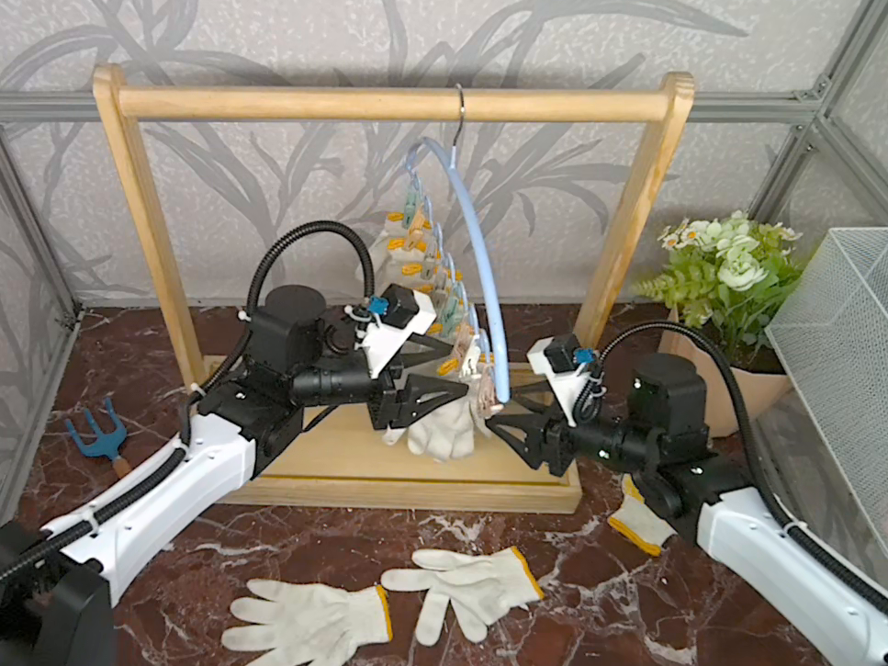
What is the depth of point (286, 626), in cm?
85.8
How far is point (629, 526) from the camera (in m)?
0.95
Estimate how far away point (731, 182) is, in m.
1.09
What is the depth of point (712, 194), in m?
1.10
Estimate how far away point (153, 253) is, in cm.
74.5
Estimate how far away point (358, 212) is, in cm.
113.3
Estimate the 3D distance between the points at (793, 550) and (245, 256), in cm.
93.0
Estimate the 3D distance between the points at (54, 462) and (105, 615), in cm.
65.0
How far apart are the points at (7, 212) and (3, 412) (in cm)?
31.4
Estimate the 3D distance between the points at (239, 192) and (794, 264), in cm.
80.1
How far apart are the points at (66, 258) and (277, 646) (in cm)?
75.8
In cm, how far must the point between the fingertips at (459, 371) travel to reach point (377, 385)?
10.6
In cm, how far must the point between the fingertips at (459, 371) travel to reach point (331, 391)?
14.5
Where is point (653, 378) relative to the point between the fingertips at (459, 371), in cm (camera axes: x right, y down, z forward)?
17.1, 0.5, -8.5
